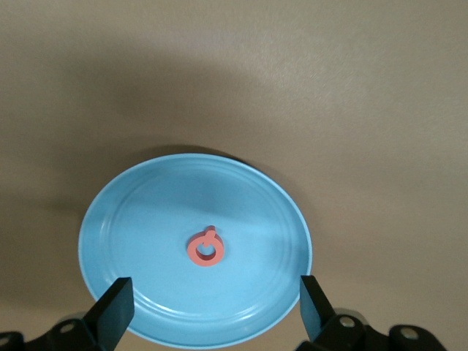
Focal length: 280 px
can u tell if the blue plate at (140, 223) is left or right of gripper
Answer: Left.
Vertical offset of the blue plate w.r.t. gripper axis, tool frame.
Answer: 0.9 centimeters up.
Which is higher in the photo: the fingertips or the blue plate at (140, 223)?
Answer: The blue plate at (140, 223).
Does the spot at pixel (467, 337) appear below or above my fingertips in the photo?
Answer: Below.
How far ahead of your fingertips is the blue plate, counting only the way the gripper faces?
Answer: 8.4 centimeters.
